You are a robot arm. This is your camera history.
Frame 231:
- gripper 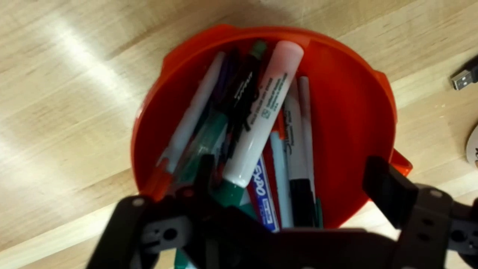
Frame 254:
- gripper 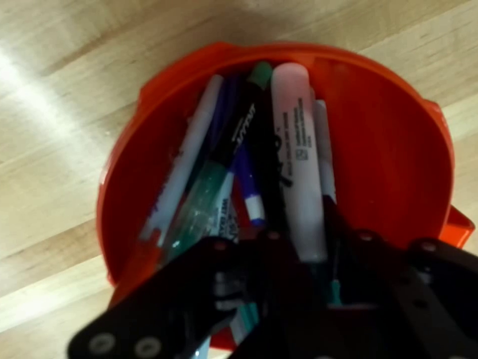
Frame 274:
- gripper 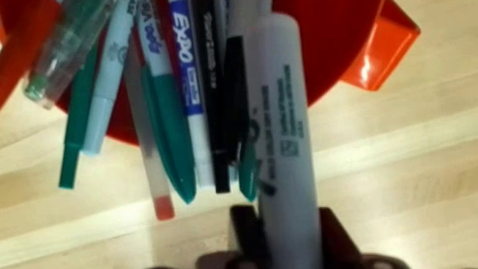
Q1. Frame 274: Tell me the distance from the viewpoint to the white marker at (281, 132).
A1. ~6.2 in

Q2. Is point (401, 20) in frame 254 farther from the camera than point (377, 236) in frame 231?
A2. yes

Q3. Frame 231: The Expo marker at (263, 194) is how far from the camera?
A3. ~6.9 in

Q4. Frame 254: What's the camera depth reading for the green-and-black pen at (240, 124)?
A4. ~6.7 in

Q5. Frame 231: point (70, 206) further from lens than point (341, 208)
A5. yes

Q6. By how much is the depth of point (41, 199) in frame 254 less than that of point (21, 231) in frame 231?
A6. 1.8 in

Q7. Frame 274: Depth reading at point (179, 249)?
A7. ~15.2 in

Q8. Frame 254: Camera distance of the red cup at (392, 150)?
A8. ~6.8 in

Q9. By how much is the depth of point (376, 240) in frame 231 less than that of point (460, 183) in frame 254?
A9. 6.0 in

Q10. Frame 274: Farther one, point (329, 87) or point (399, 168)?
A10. point (399, 168)

